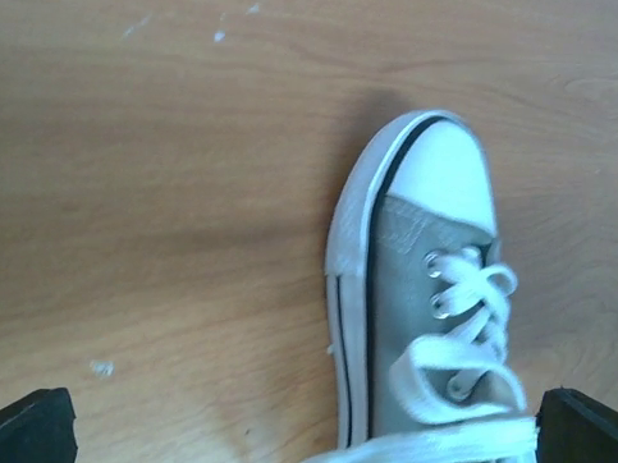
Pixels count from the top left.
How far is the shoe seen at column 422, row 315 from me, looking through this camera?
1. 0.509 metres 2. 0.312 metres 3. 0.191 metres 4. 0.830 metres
3
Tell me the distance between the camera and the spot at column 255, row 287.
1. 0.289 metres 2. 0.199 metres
2
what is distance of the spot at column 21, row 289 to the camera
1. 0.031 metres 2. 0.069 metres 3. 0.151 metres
3
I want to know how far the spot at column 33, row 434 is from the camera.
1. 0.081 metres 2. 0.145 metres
1
